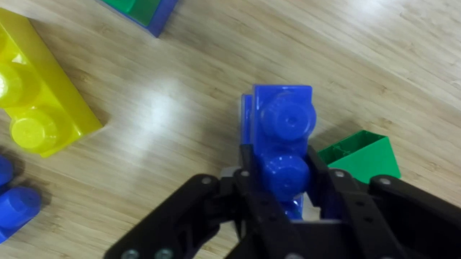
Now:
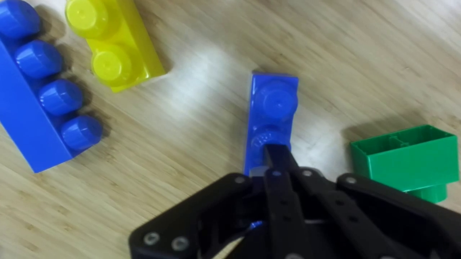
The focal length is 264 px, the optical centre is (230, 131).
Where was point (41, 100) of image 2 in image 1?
out of view
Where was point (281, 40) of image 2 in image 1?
[213, 75]
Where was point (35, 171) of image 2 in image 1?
out of view
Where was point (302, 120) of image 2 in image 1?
hidden
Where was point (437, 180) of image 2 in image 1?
hidden
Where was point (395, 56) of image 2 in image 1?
[320, 74]
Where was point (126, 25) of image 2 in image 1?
[48, 86]
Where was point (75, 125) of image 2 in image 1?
[7, 201]
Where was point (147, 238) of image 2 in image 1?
on the gripper
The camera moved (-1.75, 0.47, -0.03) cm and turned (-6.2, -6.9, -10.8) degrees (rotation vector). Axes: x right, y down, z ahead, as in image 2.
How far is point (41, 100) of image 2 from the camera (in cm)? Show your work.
Match in image 1: out of view, so can't triangulate
Estimated depth ~ 20.2 cm
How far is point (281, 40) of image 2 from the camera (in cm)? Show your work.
Match in image 1: (213, 75)
Lens distortion: small
Corrected for the turn = (213, 75) rotated by (6.2, 6.9, 10.8) degrees = (259, 45)
Disparity in x = 259 - 281 = -22 px
Pixels from centre = 259 - 230 = 29 px
Depth = (focal length * move right - pixels from centre * move ahead) / disparity = (264 * (-1.75) - 29 * (-0.03)) / (-22) = (-462 - (-0.87)) / (-22) = -461.13 / (-22) = 21.0 cm
